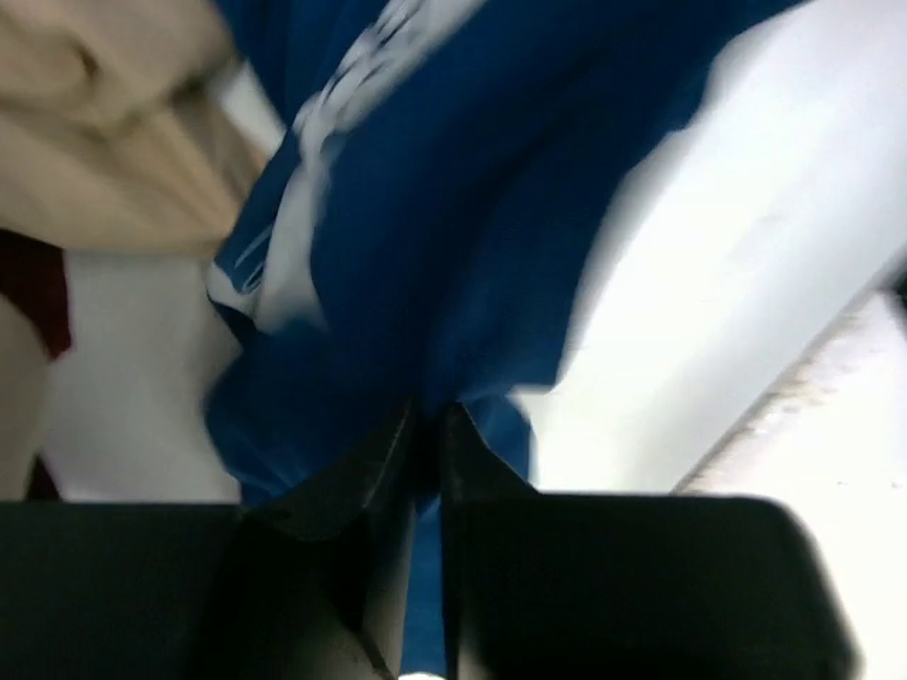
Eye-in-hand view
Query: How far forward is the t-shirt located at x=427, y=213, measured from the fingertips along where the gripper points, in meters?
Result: 0.042
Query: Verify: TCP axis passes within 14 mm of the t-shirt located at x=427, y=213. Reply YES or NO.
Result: NO.
